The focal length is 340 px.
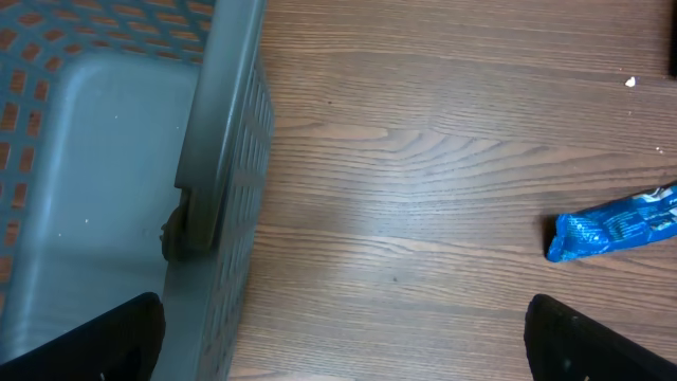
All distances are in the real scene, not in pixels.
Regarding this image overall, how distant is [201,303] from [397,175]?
0.925ft

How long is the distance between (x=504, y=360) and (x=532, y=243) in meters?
0.14

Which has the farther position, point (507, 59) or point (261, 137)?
point (507, 59)

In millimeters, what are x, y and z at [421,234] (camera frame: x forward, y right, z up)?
(395, 93, -49)

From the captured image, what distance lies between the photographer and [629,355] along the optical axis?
0.06 m

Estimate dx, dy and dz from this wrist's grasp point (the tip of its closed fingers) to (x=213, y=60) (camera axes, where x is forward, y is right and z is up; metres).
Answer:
(0.056, -0.056, 0.092)

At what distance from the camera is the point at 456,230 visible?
39.6 centimetres

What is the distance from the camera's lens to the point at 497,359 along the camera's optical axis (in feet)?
1.29

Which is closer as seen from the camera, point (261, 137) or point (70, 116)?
point (261, 137)

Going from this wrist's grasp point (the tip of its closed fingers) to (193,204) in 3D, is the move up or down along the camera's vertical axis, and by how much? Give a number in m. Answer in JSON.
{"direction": "up", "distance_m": 0.028}

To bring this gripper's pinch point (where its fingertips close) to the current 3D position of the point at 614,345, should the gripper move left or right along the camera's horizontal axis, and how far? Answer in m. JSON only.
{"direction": "right", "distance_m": 0.053}

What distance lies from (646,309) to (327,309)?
372 millimetres

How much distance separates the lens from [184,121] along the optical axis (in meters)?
0.39

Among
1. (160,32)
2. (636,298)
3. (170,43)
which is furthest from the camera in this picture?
(636,298)

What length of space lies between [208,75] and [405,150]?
0.916ft

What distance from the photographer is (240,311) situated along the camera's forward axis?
1.247 feet

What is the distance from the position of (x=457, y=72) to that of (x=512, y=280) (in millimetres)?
251

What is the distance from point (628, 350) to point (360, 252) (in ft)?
1.10

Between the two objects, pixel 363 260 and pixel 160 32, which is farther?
pixel 363 260

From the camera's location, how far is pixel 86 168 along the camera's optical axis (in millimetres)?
383

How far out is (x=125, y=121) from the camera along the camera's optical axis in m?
0.39

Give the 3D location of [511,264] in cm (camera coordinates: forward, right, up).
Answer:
(39.6, 19.7, -8.4)

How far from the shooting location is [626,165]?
1.316 feet

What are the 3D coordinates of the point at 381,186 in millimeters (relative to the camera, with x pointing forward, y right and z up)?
(396, 46, 5)

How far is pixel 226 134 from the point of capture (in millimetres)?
152

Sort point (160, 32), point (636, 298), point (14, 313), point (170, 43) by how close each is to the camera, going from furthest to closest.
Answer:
1. point (636, 298)
2. point (14, 313)
3. point (170, 43)
4. point (160, 32)

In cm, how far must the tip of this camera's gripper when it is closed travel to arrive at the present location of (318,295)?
30.8
